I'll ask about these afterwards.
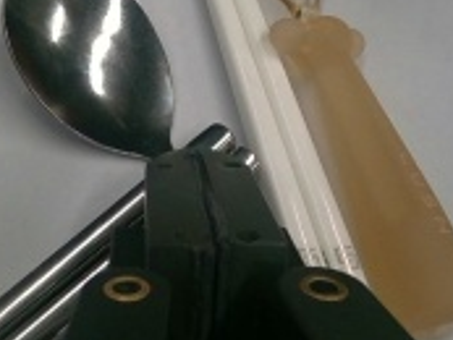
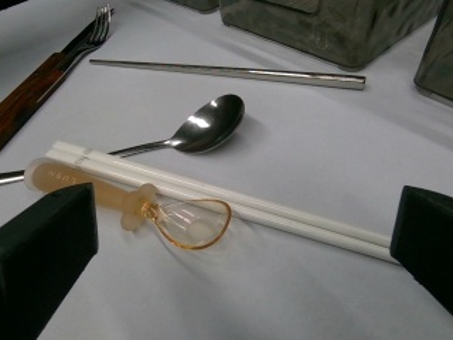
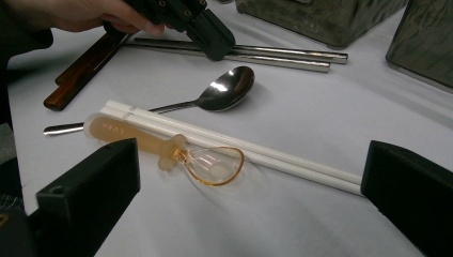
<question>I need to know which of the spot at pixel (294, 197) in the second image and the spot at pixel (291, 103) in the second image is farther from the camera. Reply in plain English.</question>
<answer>For the spot at pixel (294, 197) in the second image versus the spot at pixel (291, 103) in the second image, the deeper object is the spot at pixel (291, 103) in the second image.</answer>
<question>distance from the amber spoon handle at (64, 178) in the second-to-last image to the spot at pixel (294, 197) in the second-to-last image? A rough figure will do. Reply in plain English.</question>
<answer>The 3D distance between the amber spoon handle at (64, 178) in the second-to-last image and the spot at pixel (294, 197) in the second-to-last image comes to 125 mm.</answer>
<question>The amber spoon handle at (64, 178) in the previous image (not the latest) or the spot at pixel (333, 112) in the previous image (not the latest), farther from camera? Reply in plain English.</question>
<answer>Of the amber spoon handle at (64, 178) in the previous image (not the latest) and the spot at pixel (333, 112) in the previous image (not the latest), the one farther from the camera is the spot at pixel (333, 112) in the previous image (not the latest).</answer>
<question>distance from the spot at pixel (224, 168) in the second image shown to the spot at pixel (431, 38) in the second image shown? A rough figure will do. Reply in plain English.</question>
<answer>The segment joining the spot at pixel (224, 168) in the second image shown and the spot at pixel (431, 38) in the second image shown has a length of 134 mm.</answer>
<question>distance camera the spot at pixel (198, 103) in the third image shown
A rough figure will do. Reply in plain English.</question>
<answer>The camera is separated from the spot at pixel (198, 103) in the third image shown by 189 mm.</answer>
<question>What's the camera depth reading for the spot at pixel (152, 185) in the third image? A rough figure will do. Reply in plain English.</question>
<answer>The range from the camera to the spot at pixel (152, 185) in the third image is 151 mm.</answer>
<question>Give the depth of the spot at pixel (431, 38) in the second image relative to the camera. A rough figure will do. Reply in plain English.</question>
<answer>The spot at pixel (431, 38) in the second image appears at a camera distance of 174 mm.</answer>
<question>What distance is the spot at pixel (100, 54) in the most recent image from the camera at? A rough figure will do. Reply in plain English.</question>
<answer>The spot at pixel (100, 54) in the most recent image is at a depth of 260 mm.</answer>
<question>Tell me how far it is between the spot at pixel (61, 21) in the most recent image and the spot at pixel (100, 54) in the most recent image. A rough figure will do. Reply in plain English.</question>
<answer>The direct distance between the spot at pixel (61, 21) in the most recent image and the spot at pixel (100, 54) in the most recent image works out to 44 mm.</answer>
